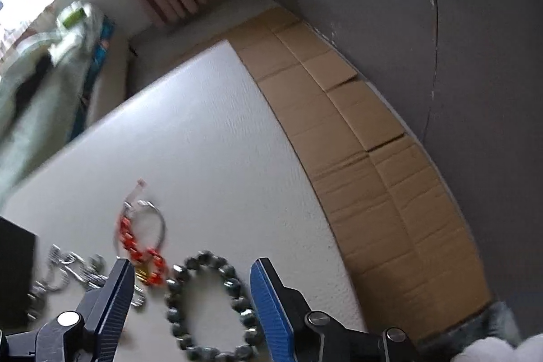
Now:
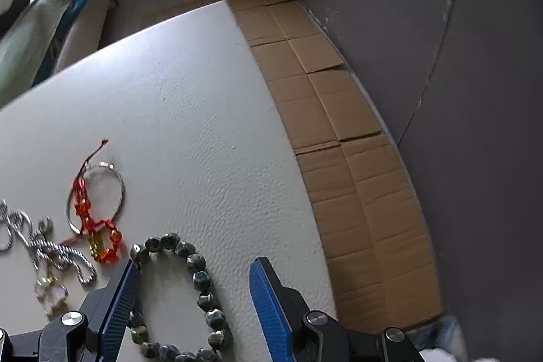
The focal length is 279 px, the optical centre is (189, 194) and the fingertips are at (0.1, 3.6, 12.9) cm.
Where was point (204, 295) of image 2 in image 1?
[237, 299]
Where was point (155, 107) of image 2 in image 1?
[181, 146]
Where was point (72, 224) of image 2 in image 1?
[121, 257]
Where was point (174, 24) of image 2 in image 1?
[187, 68]
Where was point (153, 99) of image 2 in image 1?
[179, 139]
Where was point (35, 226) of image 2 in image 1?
[87, 264]
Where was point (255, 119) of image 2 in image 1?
[269, 144]
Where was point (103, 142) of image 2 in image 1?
[139, 183]
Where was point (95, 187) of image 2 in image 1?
[139, 224]
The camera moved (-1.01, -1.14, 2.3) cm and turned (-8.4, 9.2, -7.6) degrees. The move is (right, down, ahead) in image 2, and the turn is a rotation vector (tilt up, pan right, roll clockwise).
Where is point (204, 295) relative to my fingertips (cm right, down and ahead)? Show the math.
In image 1: (237, 299)
Lens distortion: small
Corrected for the turn = (237, 299) rotated by (8.4, -9.2, 7.6) degrees = (180, 256)
Disparity in y = 256 - 295 = -39 px
Pixels from centre = 256 - 194 = 62 px
Depth = (focal length * move down - pixels from centre * move ahead) / disparity = (279 * (-1.14) - 62 * 2.3) / (-39) = (-318.06 - 142.6) / (-39) = -460.66 / (-39) = 11.8 cm
Right of the camera ≈ 0.7 cm
Down from the camera ≈ 4.5 cm
Offset = (right, down, depth) - fingertips = (0.7, 4.5, 11.8) - (0.1, 3.6, 12.9) = (0.6, 0.9, -1.1) cm
Would the fingertips close on that exact spot? yes
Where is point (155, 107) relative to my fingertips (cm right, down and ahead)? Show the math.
In image 1: (181, 146)
Lens distortion: too large to triangulate
Estimated depth ≈ 19.2 cm
Right of the camera ≈ -2.5 cm
Down from the camera ≈ -6.3 cm
Offset = (right, down, depth) - fingertips = (-2.5, -6.3, 19.2) - (0.1, 3.6, 12.9) = (-2.6, -9.9, 6.3) cm
Would the fingertips close on that exact spot? no
